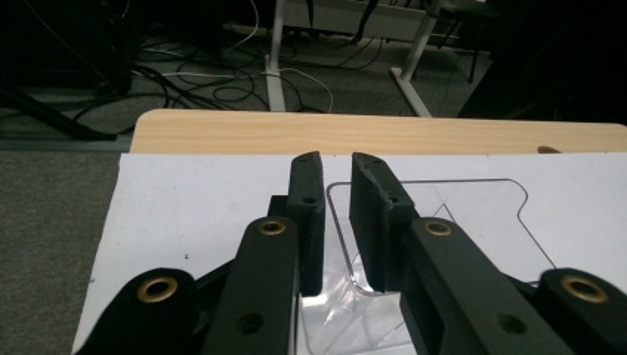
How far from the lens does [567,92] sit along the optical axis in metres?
1.193

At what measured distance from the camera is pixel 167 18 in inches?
56.22

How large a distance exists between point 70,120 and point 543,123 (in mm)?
1275

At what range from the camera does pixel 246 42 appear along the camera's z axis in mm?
1840

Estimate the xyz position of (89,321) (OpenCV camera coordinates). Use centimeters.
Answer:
(-13.6, 8.7, 19.3)

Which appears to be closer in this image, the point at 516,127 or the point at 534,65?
the point at 516,127

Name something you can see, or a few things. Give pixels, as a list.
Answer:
- organizer (459, 215)

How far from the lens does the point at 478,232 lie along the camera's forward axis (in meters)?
0.304

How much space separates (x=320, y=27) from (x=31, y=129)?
1201mm

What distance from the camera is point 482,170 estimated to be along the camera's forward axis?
14.59 inches

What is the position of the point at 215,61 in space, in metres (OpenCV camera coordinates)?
(-0.509, -0.602, 1.654)

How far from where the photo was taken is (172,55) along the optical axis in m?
1.610

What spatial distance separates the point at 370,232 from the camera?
92mm

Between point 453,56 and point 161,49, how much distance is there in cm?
186.6

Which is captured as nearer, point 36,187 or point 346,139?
point 346,139

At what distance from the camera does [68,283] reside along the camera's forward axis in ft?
2.624

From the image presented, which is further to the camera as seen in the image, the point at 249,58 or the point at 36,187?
the point at 249,58

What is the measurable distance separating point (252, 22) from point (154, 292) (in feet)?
6.391
